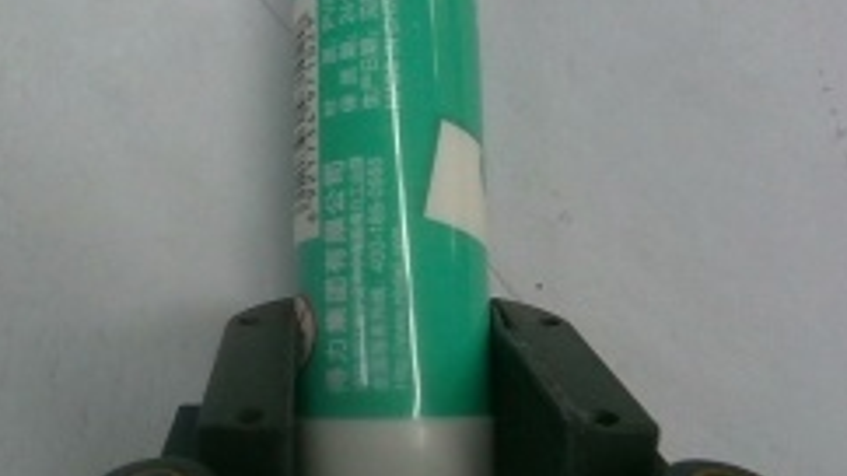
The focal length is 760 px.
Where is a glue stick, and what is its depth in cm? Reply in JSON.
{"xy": [390, 180], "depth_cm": 8.1}
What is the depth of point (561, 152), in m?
0.117
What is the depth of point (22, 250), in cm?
11.2
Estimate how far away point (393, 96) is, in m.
0.081
